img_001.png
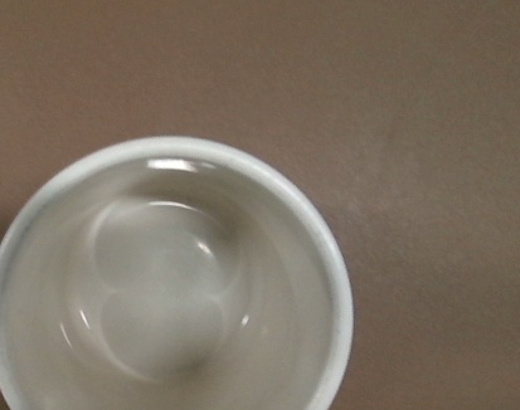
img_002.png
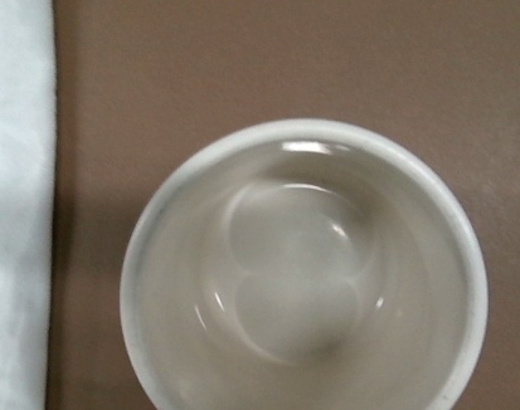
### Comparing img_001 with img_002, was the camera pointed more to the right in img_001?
Yes

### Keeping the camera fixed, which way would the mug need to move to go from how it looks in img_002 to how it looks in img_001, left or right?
Left

